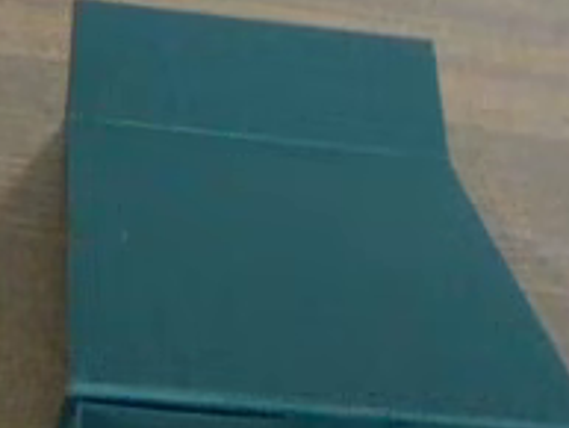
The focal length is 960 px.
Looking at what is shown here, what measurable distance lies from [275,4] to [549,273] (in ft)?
0.667

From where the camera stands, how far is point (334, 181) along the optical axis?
0.501 m

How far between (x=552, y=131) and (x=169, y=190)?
0.230m

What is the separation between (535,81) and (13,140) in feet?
0.972

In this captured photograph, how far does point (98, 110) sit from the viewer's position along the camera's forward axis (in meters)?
0.488

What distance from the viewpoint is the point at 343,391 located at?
372mm

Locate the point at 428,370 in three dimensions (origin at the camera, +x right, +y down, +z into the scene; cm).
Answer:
(5.3, 6.1, 39.5)

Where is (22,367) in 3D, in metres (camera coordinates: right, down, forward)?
(-0.117, 0.069, 0.417)

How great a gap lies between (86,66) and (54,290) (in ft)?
0.422

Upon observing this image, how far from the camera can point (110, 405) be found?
0.341 meters

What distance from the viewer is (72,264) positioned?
0.389 metres

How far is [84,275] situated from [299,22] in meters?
0.233

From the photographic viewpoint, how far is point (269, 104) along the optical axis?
521 millimetres

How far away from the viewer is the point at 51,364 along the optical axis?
422 mm

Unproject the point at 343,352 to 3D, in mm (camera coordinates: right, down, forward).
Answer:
(21, 54, 389)

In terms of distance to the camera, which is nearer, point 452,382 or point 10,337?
point 452,382

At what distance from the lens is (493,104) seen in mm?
566

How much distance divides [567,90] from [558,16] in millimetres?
53

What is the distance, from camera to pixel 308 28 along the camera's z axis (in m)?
0.552
